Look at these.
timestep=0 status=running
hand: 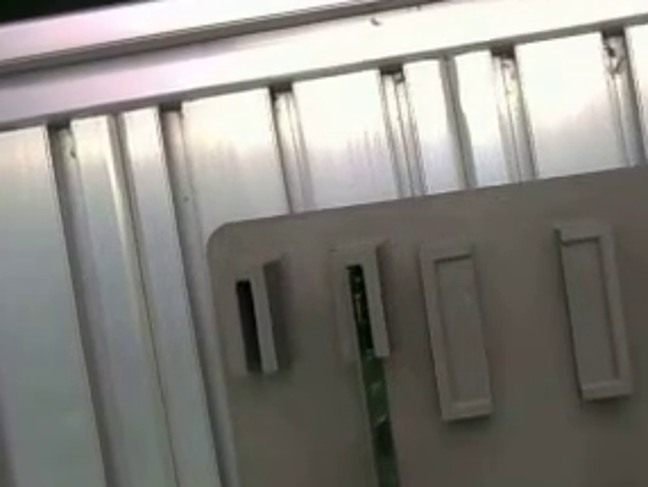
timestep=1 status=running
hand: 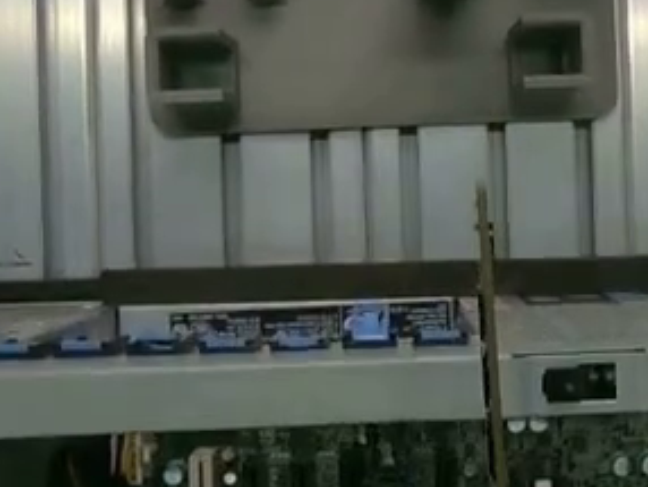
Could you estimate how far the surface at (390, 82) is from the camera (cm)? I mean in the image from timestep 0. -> 32.1 centimeters
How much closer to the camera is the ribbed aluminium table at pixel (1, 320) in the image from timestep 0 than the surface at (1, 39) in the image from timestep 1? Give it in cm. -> 7.7 centimeters
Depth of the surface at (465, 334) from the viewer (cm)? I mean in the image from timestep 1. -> 26.3 centimeters
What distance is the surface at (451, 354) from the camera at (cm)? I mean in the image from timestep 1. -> 23.8 centimeters
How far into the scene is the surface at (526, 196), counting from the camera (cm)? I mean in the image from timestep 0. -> 30.2 centimeters
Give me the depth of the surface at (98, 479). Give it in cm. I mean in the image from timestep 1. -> 35.1 centimeters
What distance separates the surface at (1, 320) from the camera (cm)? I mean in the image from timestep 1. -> 35.5 centimeters
